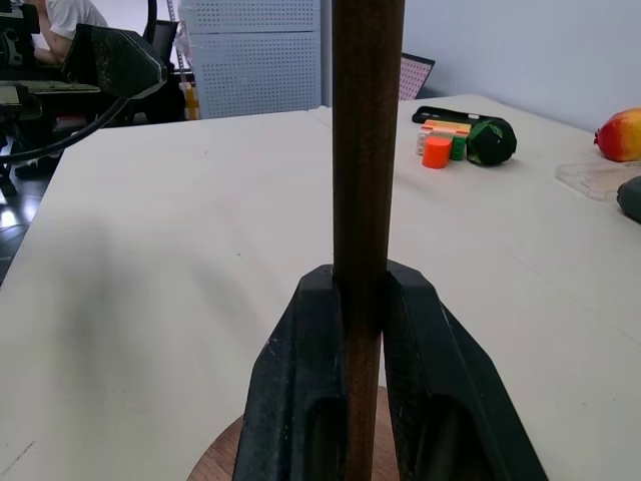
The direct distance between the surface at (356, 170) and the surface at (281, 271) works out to 9.5 in.
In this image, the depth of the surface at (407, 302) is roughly 3.0 in.
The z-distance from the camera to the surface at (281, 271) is 12.3 in.
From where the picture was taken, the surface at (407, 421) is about 2.6 in away.
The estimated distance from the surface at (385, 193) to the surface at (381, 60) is 1.0 in.
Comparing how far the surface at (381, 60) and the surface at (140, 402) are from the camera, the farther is the surface at (140, 402).
